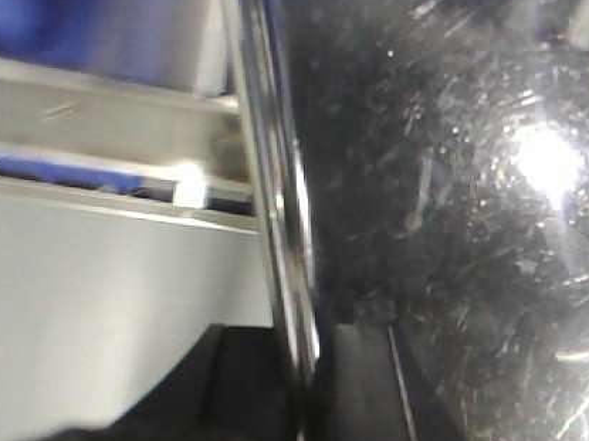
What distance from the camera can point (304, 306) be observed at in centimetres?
10.8

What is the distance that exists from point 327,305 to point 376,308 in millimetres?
23

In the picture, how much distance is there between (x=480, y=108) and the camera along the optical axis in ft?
0.529

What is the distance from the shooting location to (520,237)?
0.163 m

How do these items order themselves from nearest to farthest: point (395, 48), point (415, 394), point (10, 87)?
point (415, 394)
point (395, 48)
point (10, 87)

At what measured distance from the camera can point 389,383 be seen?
98mm

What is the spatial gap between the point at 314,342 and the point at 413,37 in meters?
0.077

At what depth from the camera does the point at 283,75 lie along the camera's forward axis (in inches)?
5.86

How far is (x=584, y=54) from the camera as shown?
17.0 cm

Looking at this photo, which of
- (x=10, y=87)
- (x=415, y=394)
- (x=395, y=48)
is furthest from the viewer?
(x=10, y=87)

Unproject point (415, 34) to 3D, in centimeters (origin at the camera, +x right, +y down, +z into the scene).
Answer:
(2.6, -4.0, 15.2)

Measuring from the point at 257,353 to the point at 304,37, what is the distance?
0.075 m

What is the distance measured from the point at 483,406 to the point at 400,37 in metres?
0.088

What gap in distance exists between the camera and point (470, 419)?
173 millimetres

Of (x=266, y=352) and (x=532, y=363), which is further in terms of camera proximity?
(x=532, y=363)

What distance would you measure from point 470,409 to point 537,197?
53 mm

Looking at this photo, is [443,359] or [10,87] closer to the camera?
[443,359]

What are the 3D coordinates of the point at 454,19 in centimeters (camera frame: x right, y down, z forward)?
(3.6, -4.5, 15.7)

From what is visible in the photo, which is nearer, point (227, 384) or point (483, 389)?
point (227, 384)

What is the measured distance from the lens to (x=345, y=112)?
15.5 cm

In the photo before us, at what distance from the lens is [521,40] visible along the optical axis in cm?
16.4

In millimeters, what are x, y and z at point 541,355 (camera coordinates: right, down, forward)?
(58, 32, 166)

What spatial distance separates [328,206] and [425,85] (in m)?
0.034
